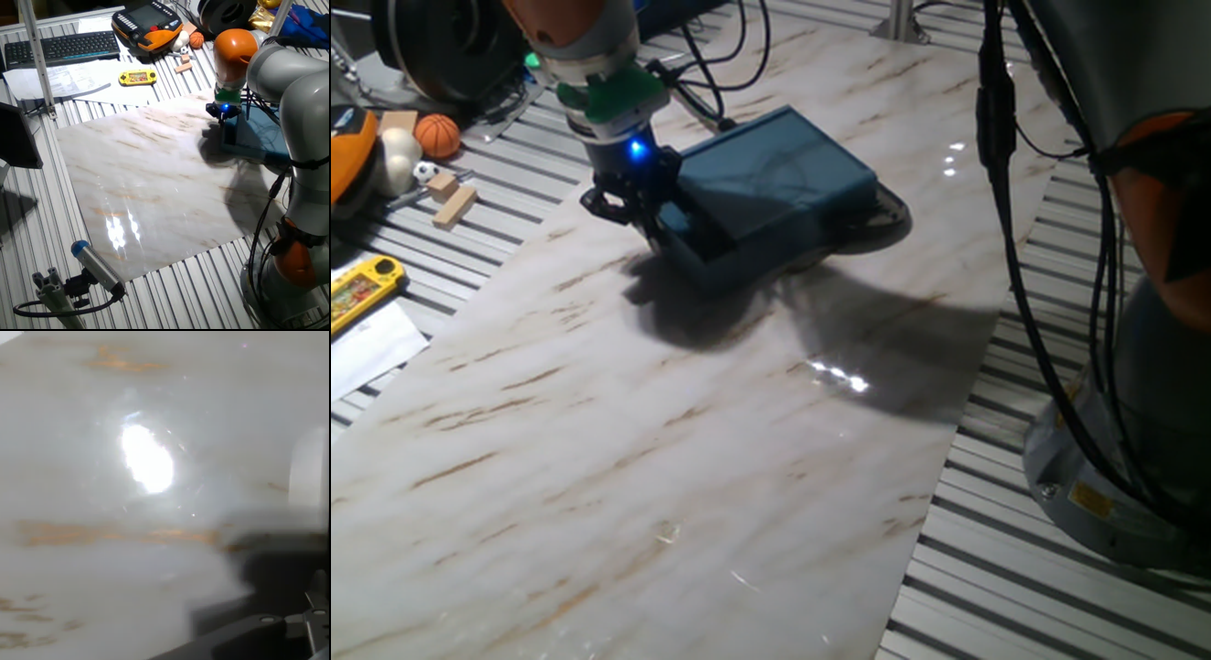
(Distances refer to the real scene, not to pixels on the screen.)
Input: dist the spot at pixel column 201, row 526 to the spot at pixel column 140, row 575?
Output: approximately 0.041 m
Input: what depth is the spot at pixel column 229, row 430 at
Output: approximately 0.269 m
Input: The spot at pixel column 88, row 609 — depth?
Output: approximately 0.271 m
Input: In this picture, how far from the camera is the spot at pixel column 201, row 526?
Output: approximately 0.269 m
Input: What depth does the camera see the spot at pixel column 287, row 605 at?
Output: approximately 0.267 m
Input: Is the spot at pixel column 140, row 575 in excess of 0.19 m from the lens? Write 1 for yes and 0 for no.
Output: 1
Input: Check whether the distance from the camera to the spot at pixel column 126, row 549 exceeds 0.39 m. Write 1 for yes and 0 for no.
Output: 0
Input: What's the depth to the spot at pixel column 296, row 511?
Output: approximately 0.267 m
